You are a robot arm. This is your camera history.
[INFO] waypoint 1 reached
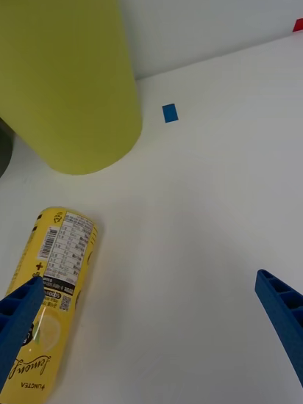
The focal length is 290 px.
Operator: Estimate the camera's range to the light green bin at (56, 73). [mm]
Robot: 255 millimeters
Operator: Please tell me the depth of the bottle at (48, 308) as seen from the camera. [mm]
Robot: 239 millimeters
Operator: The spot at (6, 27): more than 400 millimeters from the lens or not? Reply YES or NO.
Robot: NO
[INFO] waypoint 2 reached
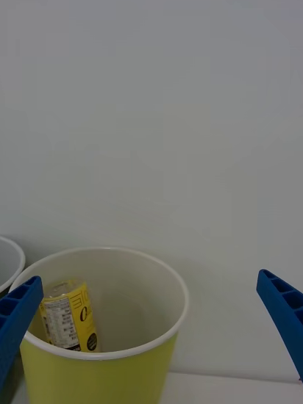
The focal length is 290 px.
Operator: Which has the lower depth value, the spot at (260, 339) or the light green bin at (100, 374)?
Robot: The light green bin at (100, 374)
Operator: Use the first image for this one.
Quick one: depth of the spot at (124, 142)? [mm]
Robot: 376 millimeters
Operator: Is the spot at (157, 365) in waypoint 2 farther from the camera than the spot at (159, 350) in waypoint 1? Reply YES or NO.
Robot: YES
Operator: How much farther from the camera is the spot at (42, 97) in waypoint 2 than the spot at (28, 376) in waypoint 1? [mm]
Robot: 174 millimeters
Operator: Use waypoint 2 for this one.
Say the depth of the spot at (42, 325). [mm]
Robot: 359 millimeters
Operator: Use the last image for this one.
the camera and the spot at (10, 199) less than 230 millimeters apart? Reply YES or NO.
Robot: NO
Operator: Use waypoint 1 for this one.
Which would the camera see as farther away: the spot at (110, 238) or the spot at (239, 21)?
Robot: The spot at (239, 21)
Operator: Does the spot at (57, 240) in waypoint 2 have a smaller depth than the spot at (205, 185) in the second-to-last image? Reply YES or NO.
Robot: NO
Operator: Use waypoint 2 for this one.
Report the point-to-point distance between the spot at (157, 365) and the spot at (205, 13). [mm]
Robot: 411 millimeters
